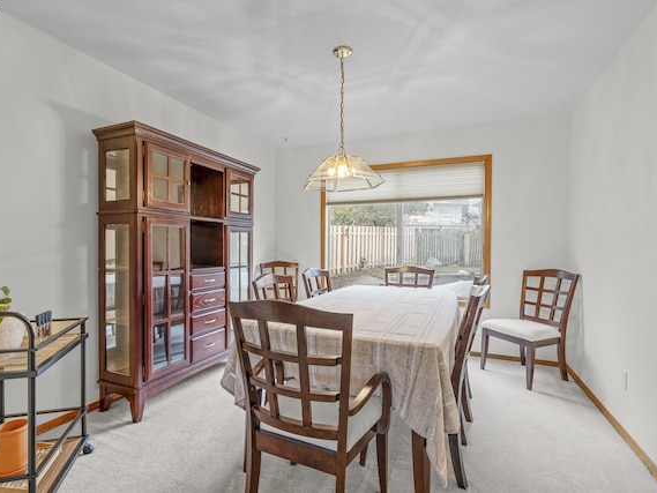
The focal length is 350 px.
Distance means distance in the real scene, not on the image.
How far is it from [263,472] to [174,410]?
1.04 metres

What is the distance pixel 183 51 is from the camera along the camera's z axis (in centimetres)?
243

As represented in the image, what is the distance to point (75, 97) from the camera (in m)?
2.41

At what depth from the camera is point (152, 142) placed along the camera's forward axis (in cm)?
247

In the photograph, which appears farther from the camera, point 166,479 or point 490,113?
point 490,113

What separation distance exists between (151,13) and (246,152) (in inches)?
90.5

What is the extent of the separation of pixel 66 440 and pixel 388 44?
10.0ft

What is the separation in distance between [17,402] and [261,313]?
6.36 feet

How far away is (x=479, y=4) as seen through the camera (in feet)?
6.51

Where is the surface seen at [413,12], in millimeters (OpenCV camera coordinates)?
(489, -1348, 2038)

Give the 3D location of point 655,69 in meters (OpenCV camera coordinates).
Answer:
(1.87, -1.01, 2.08)

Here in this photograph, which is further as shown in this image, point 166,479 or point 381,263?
point 381,263

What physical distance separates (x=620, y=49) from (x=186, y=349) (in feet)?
12.6

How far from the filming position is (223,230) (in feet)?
10.7

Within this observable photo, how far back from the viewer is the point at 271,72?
273 cm

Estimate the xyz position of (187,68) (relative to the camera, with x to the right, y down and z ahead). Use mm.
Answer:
(-1091, -1374, 2678)

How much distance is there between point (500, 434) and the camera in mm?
2336

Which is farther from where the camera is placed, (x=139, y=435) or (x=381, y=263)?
(x=381, y=263)

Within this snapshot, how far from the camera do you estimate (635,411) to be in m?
2.22

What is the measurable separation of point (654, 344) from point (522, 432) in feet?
3.06

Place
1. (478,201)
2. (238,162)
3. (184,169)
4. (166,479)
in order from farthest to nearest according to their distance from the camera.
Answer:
(478,201)
(238,162)
(184,169)
(166,479)

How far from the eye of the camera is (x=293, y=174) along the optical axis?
4849 millimetres

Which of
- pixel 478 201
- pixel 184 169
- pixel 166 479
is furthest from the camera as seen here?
pixel 478 201
